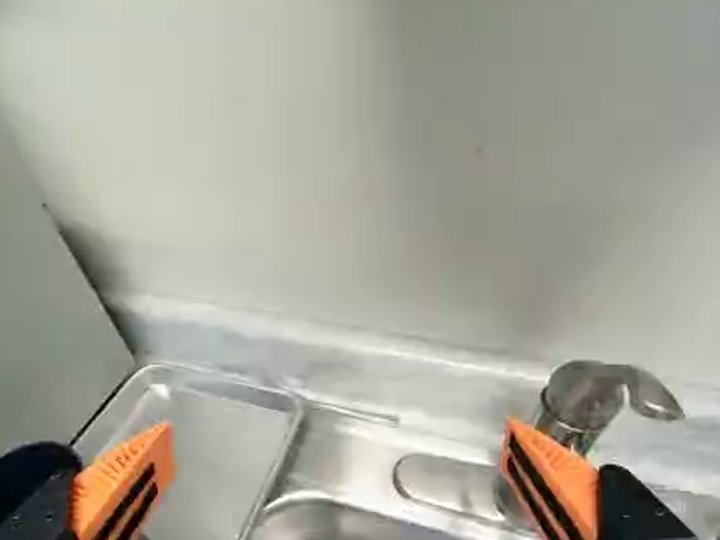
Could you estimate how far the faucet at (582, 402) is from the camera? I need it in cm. Close to 28.3 centimeters.
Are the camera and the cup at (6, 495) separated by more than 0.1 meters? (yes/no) yes
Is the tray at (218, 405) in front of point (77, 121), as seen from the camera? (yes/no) no
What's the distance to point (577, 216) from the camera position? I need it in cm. Around 34.1 centimeters.
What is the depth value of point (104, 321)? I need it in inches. Roughly 18.0 inches.
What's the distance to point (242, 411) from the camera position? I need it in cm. 48.6 centimeters.
